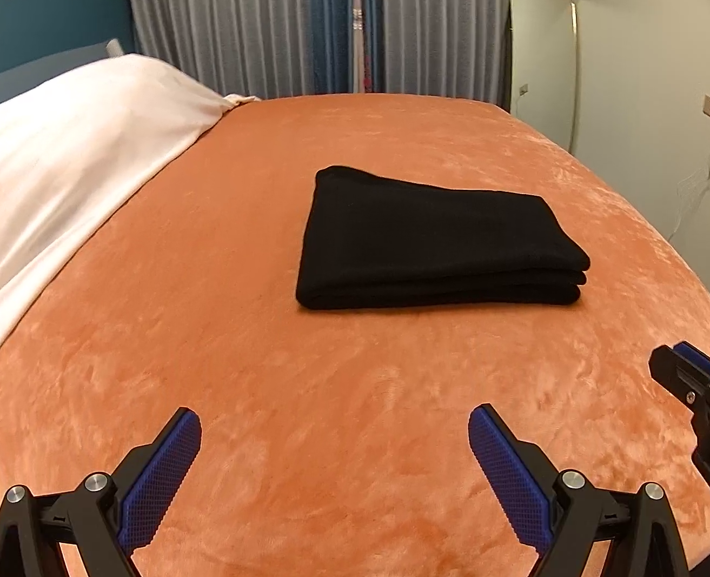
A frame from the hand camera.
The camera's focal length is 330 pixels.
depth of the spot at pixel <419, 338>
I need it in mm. Approximately 283 mm.
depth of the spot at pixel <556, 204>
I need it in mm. It's about 511 mm away.
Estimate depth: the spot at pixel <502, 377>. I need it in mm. It's roughly 248 mm from the lens.
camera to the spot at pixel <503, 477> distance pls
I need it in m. Roughly 0.078 m.
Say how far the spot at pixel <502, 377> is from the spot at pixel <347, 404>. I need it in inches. About 5.0 in, straight-line.
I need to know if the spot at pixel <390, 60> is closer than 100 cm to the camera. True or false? false
